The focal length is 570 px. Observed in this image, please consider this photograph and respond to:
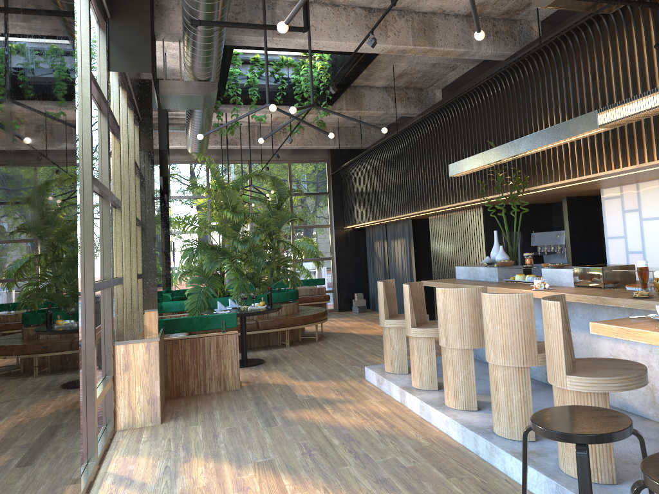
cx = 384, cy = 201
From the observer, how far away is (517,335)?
149 inches

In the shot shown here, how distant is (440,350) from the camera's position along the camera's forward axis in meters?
7.99

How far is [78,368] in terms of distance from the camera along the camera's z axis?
5.14ft

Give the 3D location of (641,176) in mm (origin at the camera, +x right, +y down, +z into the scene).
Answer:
(2541, -245, 5644)

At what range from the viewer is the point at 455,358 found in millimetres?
4605

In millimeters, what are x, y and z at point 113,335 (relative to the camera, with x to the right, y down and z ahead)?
(-2432, 1208, 5143)

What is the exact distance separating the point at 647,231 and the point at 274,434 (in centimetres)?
434

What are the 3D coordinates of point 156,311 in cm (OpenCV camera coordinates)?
(-210, 102, 528)

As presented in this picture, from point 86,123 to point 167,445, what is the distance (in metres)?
2.62

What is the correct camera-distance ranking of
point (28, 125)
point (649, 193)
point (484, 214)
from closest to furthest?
point (28, 125)
point (649, 193)
point (484, 214)

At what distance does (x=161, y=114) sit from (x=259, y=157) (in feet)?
15.2

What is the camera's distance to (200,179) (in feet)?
44.1

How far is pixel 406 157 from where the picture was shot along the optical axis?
33.1 feet

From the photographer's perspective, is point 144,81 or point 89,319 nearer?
point 89,319

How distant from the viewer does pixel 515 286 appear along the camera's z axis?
17.3 ft

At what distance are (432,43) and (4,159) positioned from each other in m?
6.71

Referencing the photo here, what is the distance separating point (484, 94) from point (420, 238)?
184 inches

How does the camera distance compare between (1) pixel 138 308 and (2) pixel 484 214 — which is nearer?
(1) pixel 138 308

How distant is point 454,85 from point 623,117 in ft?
20.9

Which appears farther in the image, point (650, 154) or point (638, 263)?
point (650, 154)

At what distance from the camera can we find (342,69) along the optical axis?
18.8 feet

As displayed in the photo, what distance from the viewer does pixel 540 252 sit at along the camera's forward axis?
26.8 feet

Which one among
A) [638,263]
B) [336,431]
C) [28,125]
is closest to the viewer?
[28,125]
